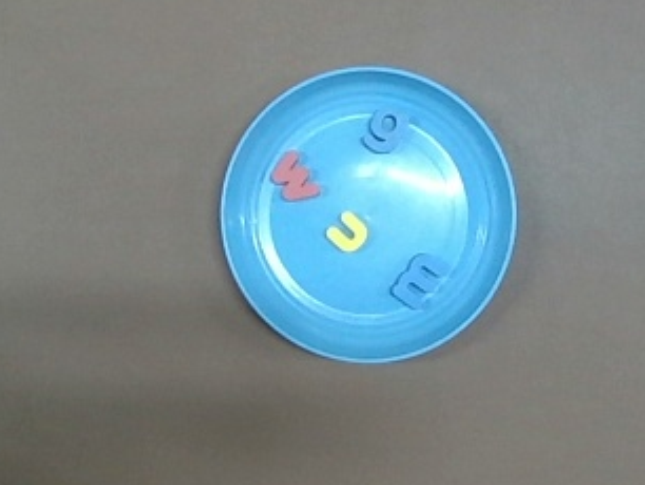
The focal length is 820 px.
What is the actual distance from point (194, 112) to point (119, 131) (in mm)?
55

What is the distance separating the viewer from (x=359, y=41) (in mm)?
561

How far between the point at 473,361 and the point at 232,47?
27.4 centimetres

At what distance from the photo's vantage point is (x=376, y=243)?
56.1 cm

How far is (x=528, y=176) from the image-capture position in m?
0.557

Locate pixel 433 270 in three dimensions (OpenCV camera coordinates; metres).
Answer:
(0.076, 0.019, 0.556)

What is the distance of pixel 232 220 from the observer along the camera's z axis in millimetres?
554

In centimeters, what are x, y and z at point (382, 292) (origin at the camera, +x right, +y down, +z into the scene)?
(4.2, 3.4, 56.2)

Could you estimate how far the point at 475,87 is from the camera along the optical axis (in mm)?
557

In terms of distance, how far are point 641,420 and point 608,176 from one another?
6.75 inches

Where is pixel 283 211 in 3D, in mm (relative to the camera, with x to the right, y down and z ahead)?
(-26, -21, 564)

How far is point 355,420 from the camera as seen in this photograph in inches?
22.47

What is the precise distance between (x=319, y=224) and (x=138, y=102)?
153 millimetres

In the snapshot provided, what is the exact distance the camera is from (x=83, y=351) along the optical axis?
0.583 metres

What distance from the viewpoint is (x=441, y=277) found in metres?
0.556

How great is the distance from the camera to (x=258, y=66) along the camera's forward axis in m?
0.567

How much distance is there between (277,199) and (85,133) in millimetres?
143

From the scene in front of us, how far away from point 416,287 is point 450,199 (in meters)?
0.065
